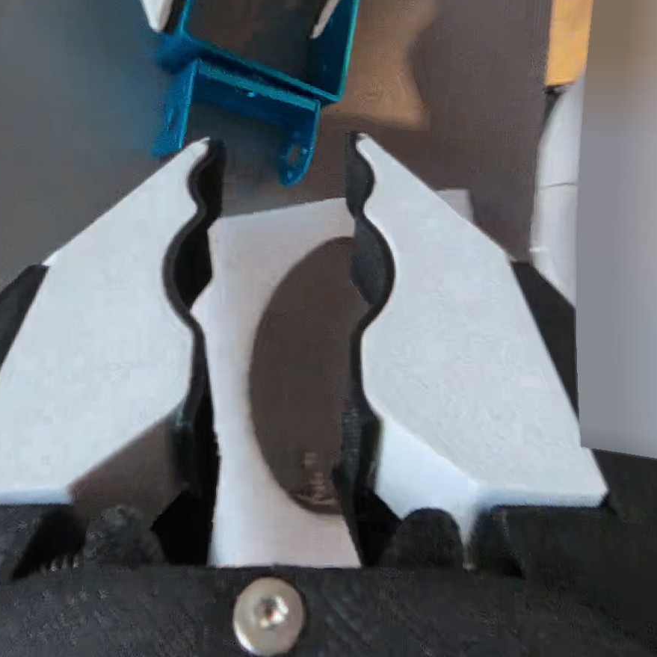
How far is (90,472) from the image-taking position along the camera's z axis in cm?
6.9

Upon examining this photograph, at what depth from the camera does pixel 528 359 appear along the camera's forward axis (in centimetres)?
8.2

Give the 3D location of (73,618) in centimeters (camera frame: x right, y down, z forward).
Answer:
(-2.1, 2.3, 5.5)

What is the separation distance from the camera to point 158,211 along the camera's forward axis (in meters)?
0.10

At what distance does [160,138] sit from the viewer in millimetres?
173

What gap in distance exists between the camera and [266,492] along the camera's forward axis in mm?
195

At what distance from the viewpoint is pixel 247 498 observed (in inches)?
7.45

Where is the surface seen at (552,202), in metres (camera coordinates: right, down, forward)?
(0.131, -0.079, 0.355)

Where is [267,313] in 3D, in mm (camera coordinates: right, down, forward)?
(-20, -8, 200)

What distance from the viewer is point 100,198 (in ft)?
0.55

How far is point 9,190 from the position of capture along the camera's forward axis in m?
0.15

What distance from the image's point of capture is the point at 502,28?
10.09 inches
